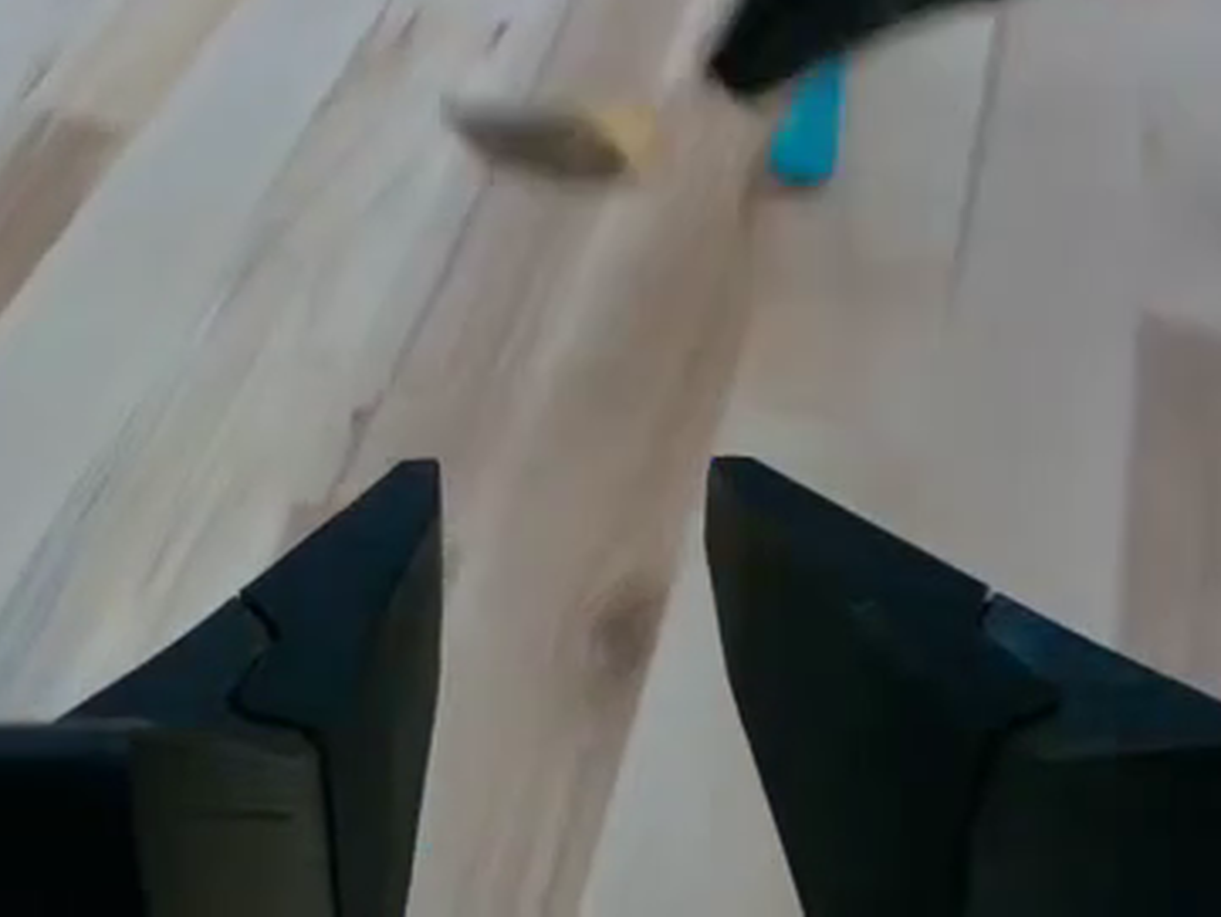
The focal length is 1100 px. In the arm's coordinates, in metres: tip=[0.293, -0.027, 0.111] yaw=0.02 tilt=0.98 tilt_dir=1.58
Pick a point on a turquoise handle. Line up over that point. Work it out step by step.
Turquoise handle: pixel (810, 140)
Going straight down, the gripper lands at: (527, 792)
Offset right in the picture ≈ 0.080 m
Offset up in the picture ≈ 0.163 m
Picture right, in the arm's axes = (cos(yaw), sin(yaw)) = (cos(0.02), sin(0.02)) = (1.000, 0.020)
Picture up, in the arm's axes = (-sin(yaw), cos(yaw)) = (-0.020, 1.000)
Move = offset right · picture right + offset up · picture up = 0.080 · (1.000, 0.020) + 0.163 · (-0.020, 1.000) = (0.077, 0.165) m
Goal = tip + move = (0.293, -0.027) + (0.077, 0.165) = (0.370, 0.138) m
Length of the move = √(0.077² + 0.165²) = 0.182 m
Lined up before the move (within 0.02 m)? 0.182 ≥ 0.02, so no
